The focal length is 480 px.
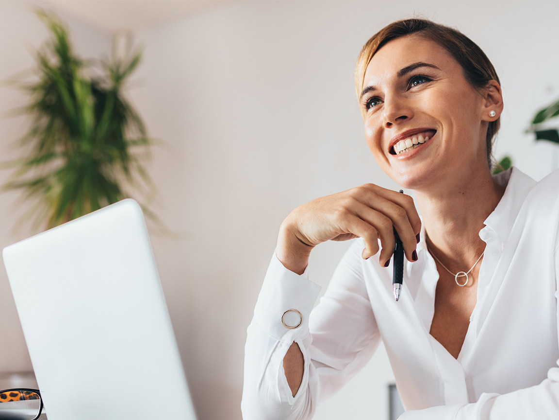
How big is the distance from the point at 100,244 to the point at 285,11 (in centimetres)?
223

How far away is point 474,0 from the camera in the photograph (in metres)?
2.02

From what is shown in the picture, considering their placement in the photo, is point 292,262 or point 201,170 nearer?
point 292,262

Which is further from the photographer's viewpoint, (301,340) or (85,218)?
(301,340)

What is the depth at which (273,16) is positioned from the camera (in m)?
2.56

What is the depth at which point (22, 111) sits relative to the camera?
235 centimetres

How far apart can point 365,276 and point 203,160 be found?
189 centimetres

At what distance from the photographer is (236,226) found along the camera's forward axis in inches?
101

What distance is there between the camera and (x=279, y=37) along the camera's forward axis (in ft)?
8.31

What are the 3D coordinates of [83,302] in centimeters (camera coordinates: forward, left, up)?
(64, 25, -12)

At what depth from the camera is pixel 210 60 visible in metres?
2.75

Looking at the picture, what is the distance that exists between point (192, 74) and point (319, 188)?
1083 millimetres

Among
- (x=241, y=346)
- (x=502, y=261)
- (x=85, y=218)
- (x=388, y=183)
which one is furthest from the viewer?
(x=241, y=346)

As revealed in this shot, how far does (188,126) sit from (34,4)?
99 cm

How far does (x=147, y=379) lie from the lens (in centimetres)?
59

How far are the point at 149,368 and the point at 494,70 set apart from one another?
88 cm

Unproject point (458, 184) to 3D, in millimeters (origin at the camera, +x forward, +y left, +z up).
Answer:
(888, -342, 49)

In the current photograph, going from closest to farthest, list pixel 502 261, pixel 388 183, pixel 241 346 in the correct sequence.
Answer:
pixel 502 261, pixel 388 183, pixel 241 346

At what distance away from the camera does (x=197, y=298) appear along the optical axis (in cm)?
267

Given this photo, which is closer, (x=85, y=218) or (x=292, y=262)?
(x=85, y=218)

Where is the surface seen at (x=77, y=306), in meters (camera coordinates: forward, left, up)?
(0.65, 0.27, -0.13)

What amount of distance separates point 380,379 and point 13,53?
2350 millimetres

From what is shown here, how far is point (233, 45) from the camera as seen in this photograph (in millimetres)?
2681
